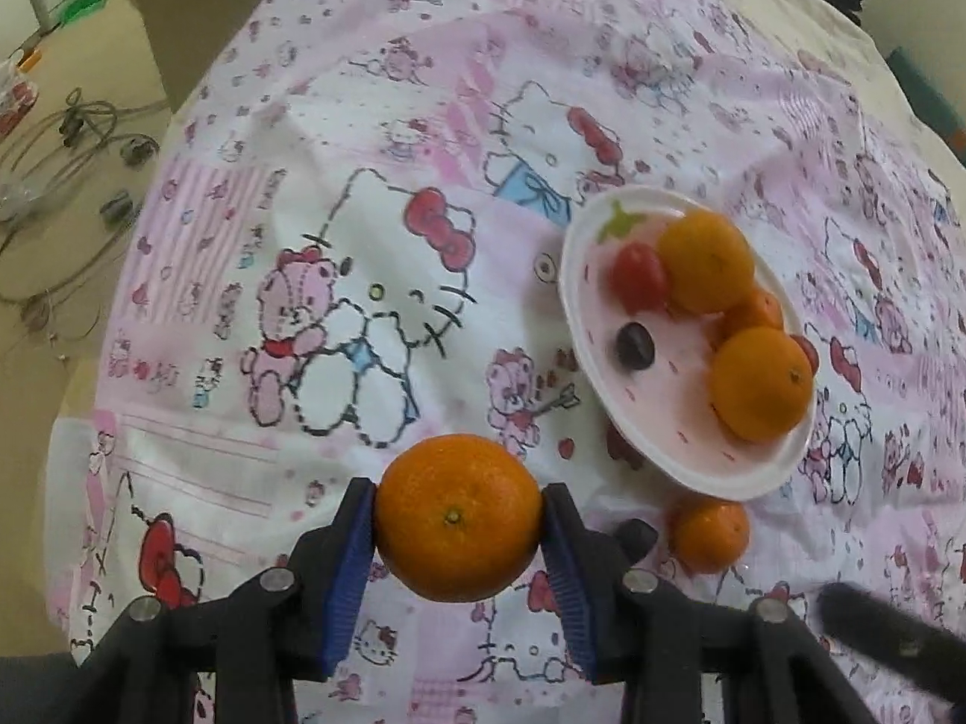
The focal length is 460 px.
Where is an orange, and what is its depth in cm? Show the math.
Position in the image: (455, 502)
Edge pixels: (374, 517), (540, 517)
Size in the image = 540 − 374 = 166 px
True size ≈ 4.0 cm
Distance = focal length × true size ÷ size in the image = 460 × 4.0 ÷ 166 = 11.1 cm
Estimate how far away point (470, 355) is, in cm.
20.7
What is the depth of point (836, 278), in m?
0.305
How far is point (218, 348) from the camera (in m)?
0.193
